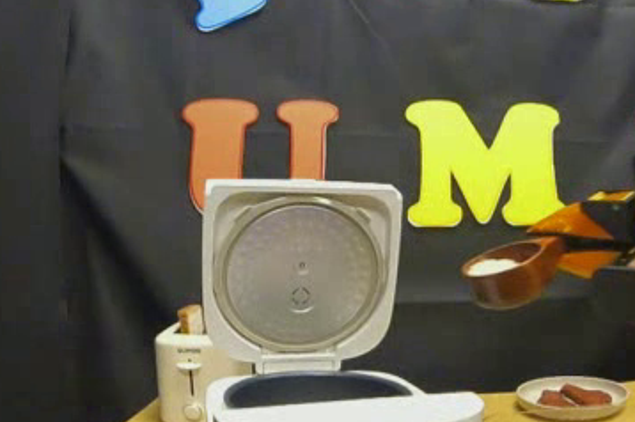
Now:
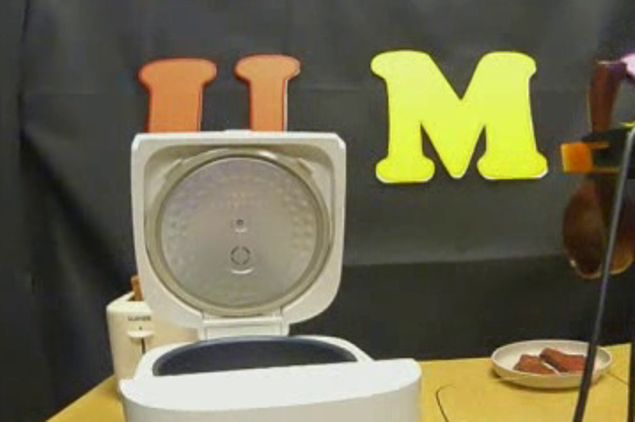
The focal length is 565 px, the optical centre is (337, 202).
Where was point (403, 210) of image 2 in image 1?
[432, 252]
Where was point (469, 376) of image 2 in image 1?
[498, 409]
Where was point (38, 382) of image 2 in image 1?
[73, 404]
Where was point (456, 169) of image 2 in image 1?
[482, 215]
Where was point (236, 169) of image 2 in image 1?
[301, 216]
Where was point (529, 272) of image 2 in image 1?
[549, 312]
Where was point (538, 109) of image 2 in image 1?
[560, 158]
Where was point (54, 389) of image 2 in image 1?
[89, 411]
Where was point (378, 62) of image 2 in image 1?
[412, 111]
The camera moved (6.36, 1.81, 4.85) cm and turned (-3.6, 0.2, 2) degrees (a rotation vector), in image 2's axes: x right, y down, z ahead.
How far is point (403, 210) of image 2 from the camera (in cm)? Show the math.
In image 1: (432, 252)
Lens distortion: too large to triangulate
Depth ≈ 108.9 cm
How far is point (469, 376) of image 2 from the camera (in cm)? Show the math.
In image 1: (498, 409)
Lens distortion: too large to triangulate
Depth ≈ 84.8 cm
